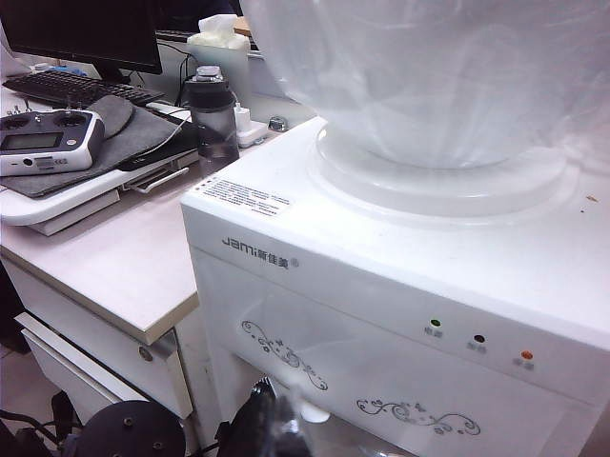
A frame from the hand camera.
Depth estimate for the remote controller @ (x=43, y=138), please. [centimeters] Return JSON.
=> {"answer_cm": 68.8}
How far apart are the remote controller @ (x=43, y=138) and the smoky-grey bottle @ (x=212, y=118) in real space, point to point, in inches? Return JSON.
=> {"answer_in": 10.5}
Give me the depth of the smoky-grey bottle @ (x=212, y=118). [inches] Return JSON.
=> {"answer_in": 27.5}
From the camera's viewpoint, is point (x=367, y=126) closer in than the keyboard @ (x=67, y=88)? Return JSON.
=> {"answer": true}
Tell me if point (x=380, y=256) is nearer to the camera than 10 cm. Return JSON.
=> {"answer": false}
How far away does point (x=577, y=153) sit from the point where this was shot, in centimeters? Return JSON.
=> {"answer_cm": 35.5}
